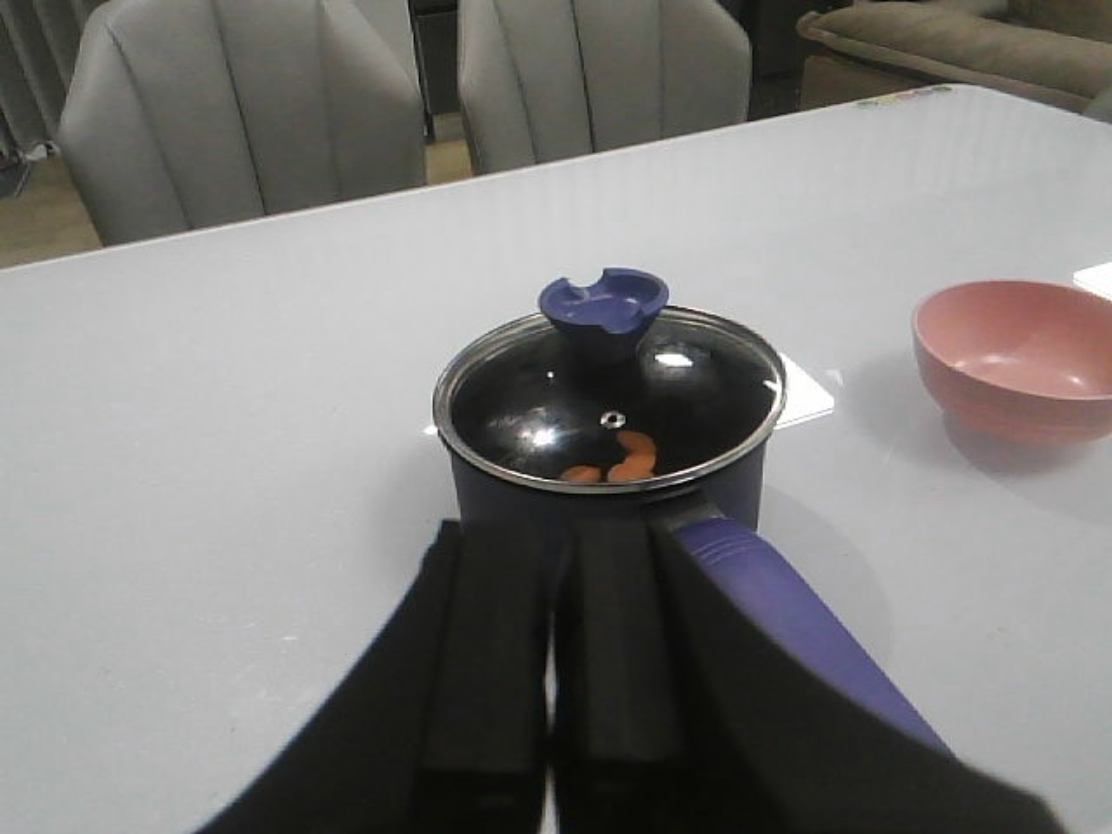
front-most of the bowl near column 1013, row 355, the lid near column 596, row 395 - the lid
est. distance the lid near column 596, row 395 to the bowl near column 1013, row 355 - 12.0 inches
